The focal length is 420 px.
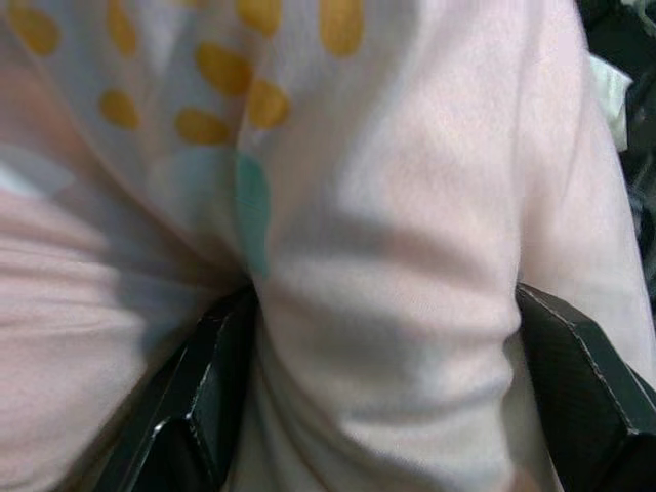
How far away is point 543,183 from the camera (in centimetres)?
9.1

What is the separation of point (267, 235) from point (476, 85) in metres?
0.041

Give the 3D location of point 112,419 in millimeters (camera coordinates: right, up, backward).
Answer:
(-40, -32, -75)

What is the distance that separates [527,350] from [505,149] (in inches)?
1.84

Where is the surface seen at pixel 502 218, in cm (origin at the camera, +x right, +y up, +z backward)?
(3.0, 0.5, -7.3)

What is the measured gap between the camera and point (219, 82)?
0.065 m

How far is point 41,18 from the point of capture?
65 mm

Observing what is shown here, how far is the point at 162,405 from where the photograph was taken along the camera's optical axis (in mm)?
67

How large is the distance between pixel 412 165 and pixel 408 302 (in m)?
0.020

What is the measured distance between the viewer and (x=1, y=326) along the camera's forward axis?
0.221 feet

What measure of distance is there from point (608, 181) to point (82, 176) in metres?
0.122

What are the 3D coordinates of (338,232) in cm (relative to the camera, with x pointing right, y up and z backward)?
(0.1, 0.2, -6.2)

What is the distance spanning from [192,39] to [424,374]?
0.062 meters

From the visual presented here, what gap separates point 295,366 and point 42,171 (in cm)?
5.7

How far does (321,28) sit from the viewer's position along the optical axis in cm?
5.9

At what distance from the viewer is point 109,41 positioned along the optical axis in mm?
65

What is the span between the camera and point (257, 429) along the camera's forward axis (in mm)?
85

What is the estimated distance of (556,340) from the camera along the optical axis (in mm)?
82

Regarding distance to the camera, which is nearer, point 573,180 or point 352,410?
point 352,410

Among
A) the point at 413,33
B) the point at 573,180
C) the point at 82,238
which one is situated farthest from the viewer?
the point at 573,180

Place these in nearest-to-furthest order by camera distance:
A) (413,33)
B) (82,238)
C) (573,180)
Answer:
1. (413,33)
2. (82,238)
3. (573,180)

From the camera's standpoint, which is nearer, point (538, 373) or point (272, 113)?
point (272, 113)

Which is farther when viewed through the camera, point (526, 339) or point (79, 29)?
point (526, 339)
